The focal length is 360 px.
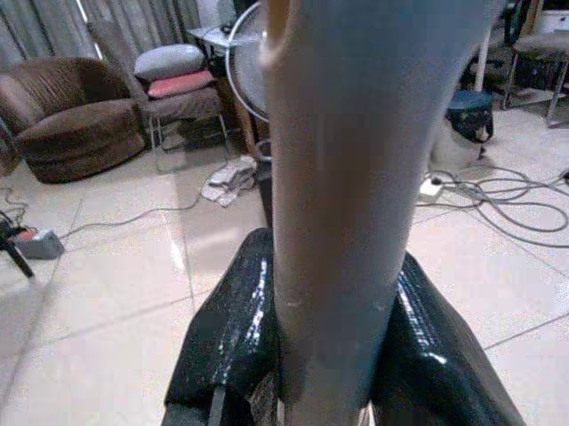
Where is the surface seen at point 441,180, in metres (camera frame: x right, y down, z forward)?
(0.585, -0.132, 1.378)

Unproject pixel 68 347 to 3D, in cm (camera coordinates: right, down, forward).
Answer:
(-61.5, 37.1, 101.8)

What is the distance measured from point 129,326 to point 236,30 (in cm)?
94.7

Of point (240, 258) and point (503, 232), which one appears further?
point (503, 232)

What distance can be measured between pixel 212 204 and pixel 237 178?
15.7 cm

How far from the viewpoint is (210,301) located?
8.0 cm

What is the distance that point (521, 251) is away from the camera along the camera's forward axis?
3.498ft

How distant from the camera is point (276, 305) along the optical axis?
0.061m

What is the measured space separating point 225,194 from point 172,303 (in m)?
0.598

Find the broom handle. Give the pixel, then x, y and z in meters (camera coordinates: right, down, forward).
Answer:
[343, 177], at (0.008, -0.006, 0.054)

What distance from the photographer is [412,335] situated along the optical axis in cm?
5.8

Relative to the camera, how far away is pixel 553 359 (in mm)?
813

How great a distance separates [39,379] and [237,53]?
106.1cm

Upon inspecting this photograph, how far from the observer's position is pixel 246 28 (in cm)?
111.1

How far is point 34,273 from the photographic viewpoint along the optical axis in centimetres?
132.1

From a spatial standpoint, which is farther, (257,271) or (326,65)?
(257,271)

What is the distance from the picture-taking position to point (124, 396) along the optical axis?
2.872 feet
